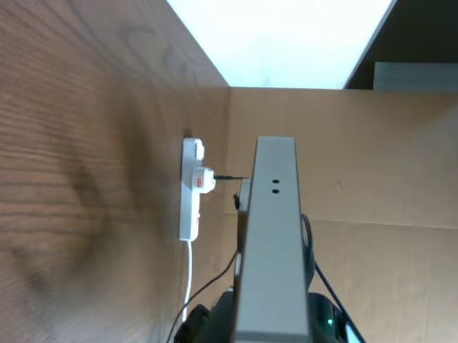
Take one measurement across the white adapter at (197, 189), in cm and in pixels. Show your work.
Actual size ≈ 20.5 cm
Edges: (196, 238), (199, 140)
Size in pixels = √((199 - 196)² + (238 - 140)²) = 98 px
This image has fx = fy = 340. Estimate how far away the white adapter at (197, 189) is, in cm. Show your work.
Distance = focal length · actual size / size in pixels = 340 · 20.5 / 98 = 71.1 cm
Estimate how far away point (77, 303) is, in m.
0.358
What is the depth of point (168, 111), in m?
0.583
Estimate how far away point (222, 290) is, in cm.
110.7
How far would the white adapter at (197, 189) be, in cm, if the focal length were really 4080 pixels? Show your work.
Distance = focal length · actual size / size in pixels = 4080 · 20.5 / 98 = 853.5 cm
